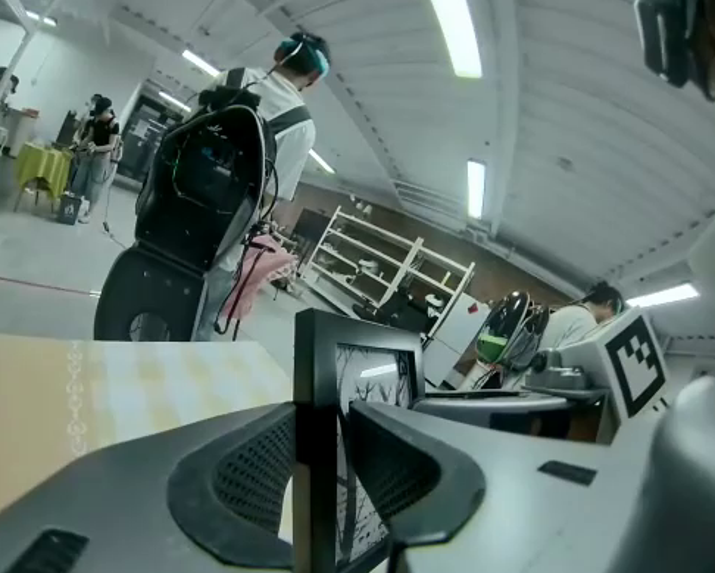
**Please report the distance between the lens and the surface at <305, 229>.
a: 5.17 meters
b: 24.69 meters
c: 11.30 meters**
a

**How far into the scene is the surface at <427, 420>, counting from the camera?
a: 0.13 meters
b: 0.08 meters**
b

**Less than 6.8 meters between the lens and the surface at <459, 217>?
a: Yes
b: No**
a

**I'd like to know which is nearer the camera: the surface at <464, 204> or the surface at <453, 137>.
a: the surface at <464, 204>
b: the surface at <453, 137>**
b

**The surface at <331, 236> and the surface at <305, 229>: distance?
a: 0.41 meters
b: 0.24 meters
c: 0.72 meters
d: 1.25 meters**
c

